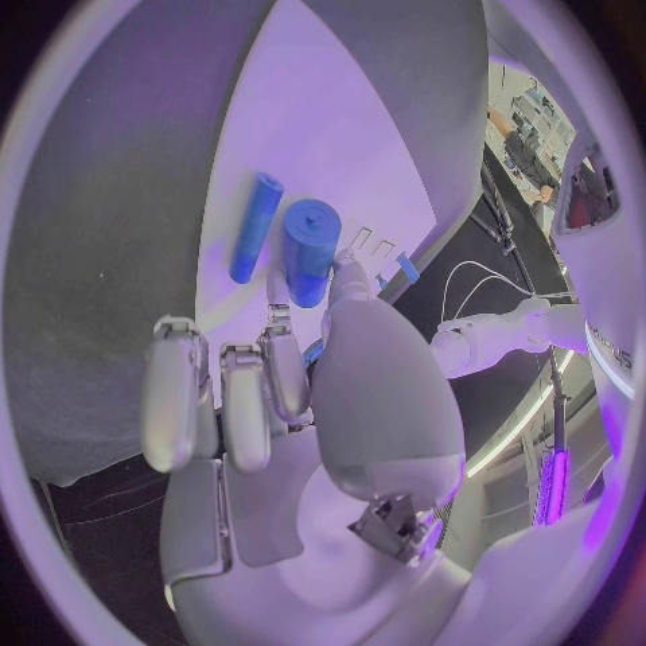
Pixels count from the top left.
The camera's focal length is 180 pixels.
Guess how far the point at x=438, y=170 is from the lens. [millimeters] 162mm
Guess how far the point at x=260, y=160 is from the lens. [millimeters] 69mm
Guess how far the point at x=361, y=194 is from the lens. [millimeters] 126mm
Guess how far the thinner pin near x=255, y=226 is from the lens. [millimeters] 79mm
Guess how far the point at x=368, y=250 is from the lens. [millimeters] 171mm
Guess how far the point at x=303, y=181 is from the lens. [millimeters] 91mm
